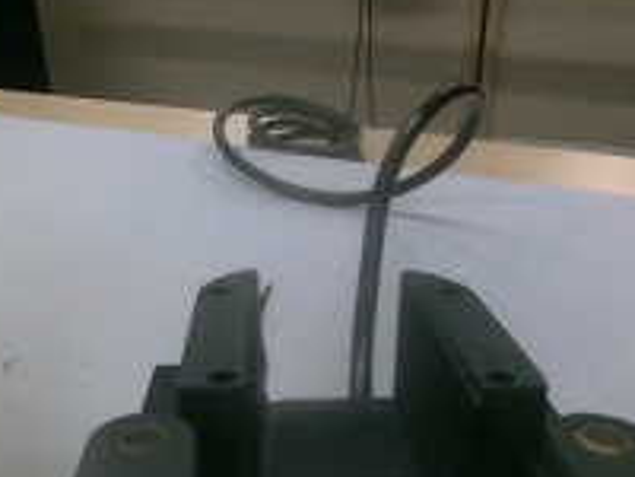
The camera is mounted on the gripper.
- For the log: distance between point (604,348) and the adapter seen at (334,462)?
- 15.9 centimeters.
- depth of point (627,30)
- 133.6 centimeters.
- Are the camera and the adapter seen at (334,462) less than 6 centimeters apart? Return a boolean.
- False
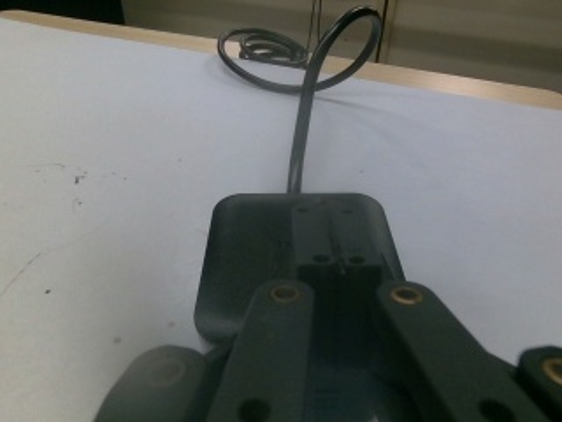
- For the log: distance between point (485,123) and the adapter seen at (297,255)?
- 27.0 centimeters.
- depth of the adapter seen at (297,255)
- 8.5 centimeters.
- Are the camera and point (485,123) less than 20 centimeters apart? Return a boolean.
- False
